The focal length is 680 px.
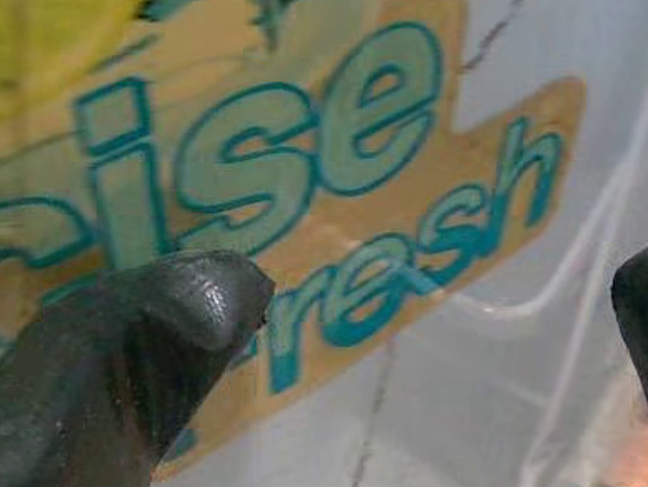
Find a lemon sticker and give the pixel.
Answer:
(249, 175)

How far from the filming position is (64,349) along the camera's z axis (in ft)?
0.224

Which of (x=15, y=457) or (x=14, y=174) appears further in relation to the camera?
(x=14, y=174)

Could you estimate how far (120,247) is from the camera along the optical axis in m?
0.095

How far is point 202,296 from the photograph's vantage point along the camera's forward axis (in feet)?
0.274

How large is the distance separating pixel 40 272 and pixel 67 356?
0.025 m

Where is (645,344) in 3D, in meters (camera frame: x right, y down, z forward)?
(0.044, 0.014, 0.089)

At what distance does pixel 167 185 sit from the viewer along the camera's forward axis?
3.82 inches

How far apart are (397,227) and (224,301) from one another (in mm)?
62

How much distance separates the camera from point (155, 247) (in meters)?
0.101

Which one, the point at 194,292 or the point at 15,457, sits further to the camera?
the point at 194,292

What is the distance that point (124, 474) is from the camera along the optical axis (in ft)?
0.241

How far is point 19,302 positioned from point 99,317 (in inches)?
0.85

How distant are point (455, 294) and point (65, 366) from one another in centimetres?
12.2

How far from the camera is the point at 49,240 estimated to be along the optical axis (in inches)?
3.48

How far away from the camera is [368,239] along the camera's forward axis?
13.7cm

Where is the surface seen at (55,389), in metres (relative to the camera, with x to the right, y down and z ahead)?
(-0.025, 0.014, 0.063)
